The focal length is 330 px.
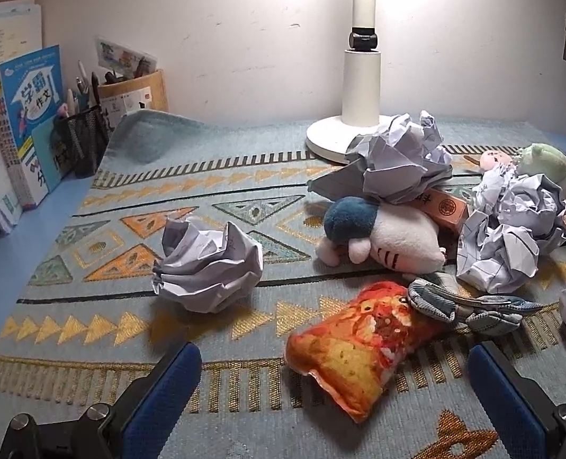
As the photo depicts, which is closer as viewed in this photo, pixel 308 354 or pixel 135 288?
pixel 308 354

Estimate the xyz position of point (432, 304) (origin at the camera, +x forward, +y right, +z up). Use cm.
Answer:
(14.9, 7.5, -3.8)

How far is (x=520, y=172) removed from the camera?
21.4cm

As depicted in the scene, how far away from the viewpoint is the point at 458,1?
0.348 m

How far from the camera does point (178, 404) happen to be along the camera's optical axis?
0.302 ft

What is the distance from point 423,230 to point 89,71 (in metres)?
0.507

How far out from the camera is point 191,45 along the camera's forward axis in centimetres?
39.9

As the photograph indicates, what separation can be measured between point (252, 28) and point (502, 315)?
442mm

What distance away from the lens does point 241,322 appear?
7.37 inches

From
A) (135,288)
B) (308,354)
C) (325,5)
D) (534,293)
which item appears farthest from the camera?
(325,5)

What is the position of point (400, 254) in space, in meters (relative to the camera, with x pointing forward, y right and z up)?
(0.181, 0.068, -0.014)

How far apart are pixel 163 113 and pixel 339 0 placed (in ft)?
0.923

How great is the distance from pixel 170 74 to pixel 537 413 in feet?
1.679

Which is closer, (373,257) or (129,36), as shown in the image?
(373,257)

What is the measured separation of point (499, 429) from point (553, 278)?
0.176 meters

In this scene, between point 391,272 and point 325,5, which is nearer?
point 391,272

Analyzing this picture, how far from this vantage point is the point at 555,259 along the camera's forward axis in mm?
193

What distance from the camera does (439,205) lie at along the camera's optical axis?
0.205 meters

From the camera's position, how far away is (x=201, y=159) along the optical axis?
39.8 centimetres

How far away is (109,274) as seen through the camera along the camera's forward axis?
235 millimetres

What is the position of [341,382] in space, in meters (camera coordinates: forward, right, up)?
(0.124, 0.023, -0.064)

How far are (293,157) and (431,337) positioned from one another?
263 millimetres

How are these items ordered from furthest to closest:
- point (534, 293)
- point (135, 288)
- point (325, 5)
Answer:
point (325, 5)
point (135, 288)
point (534, 293)
